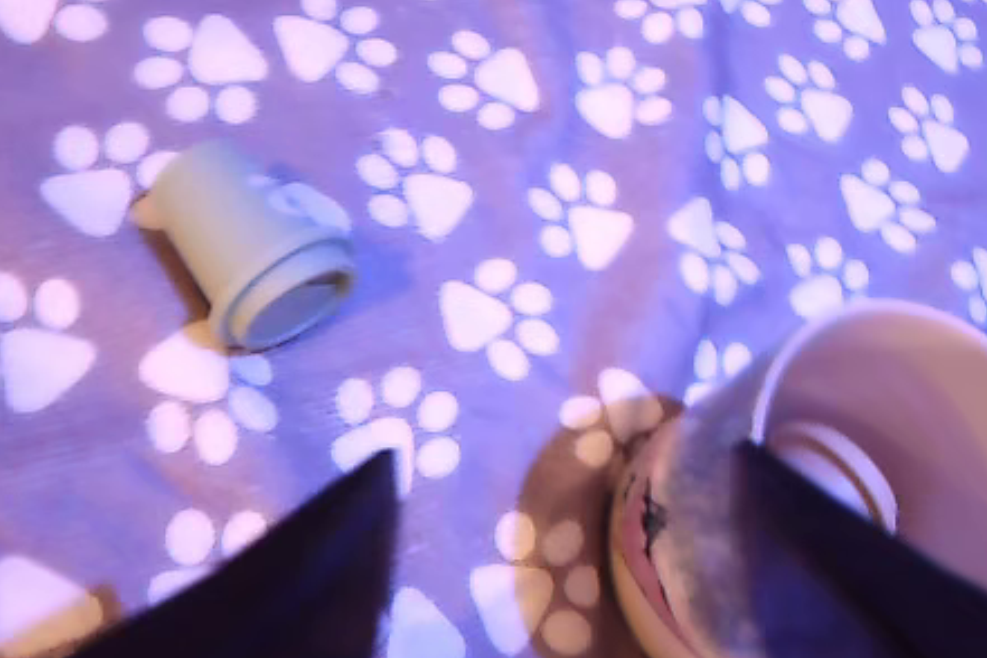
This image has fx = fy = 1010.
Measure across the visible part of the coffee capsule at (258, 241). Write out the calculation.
Real size ≈ 5.1 cm
Edges: (208, 141), (302, 329)
Size in pixels = √((302 - 208)² + (329 - 141)²) = 210 px
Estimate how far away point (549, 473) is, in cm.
25.2
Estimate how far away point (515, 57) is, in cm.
30.0
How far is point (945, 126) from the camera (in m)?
0.354
